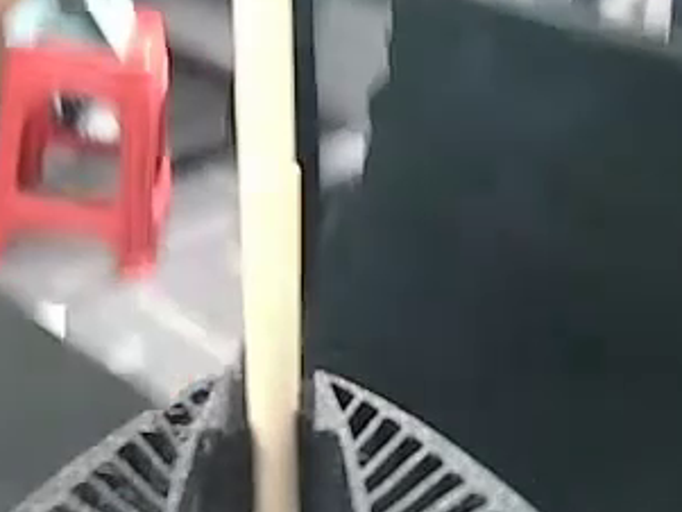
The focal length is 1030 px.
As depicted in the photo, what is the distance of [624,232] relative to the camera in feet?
1.98

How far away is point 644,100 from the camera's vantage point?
55.4cm

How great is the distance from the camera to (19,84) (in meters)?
1.39

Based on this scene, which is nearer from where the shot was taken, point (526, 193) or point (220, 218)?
point (526, 193)

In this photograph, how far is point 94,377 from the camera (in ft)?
1.68

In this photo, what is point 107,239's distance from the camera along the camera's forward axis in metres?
1.48

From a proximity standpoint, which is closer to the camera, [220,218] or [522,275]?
[522,275]

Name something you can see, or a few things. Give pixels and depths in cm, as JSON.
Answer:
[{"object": "red stool", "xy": [73, 130], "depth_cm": 158.7}]

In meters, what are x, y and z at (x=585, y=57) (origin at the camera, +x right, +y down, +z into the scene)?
(0.134, -0.109, 0.560)

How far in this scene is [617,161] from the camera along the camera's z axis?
58.1 centimetres

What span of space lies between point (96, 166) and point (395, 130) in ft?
3.36

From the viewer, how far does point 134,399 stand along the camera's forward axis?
0.50 m

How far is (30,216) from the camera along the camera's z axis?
1.48 m

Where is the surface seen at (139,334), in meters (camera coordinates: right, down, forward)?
(-0.274, 0.106, 1.404)

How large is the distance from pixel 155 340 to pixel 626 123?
94.9 centimetres

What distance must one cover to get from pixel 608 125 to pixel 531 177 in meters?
0.06
